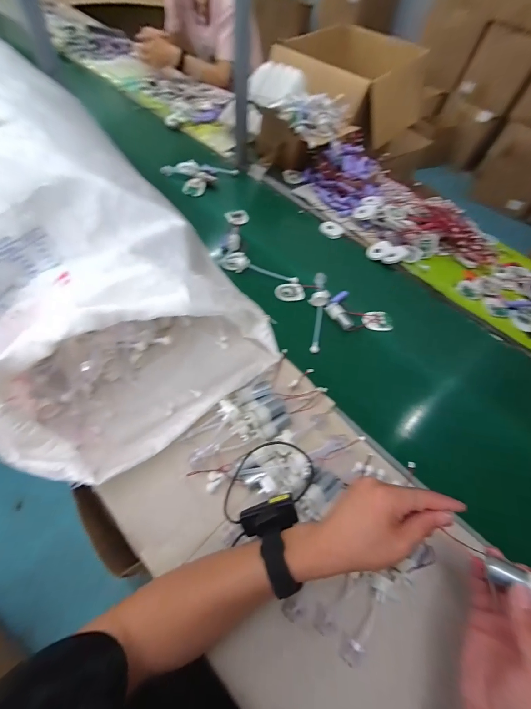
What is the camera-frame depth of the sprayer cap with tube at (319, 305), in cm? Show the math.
Edge pixels: (323, 273), (309, 351)
Physical span across the line of sight ≈ 16.3 cm
Span in pixels = √((323 - 309)² + (351 - 273)²) = 79 px
Focal length ≈ 300 px
Depth = focal length × physical span / span in pixels = 300 × 16.3 / 79 = 61.9 cm
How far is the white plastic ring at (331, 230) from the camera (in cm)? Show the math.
Edge pixels: (320, 224), (342, 235)
Physical span across the line of sight ≈ 6.6 cm
Span in pixels = √((342 - 320)² + (235 - 224)²) = 25 px
Depth = focal length × physical span / span in pixels = 300 × 6.6 / 25 = 79.2 cm
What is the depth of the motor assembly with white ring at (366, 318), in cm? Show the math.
Edge pixels: (331, 297), (391, 330)
Physical span across the line of sight ≈ 14.4 cm
Span in pixels = √((391 - 331)² + (330 - 297)²) = 68 px
Depth = focal length × physical span / span in pixels = 300 × 14.4 / 68 = 63.5 cm
